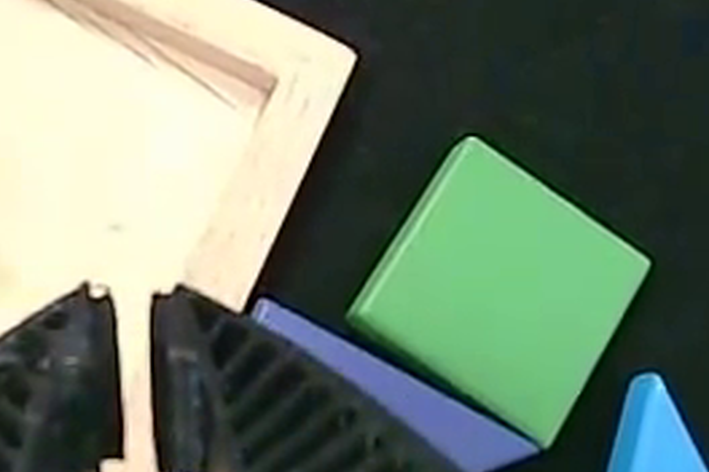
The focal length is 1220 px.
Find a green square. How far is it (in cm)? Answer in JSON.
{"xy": [500, 288], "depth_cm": 18.8}
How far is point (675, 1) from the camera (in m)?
0.215
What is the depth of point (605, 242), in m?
0.192
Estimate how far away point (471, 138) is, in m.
0.193
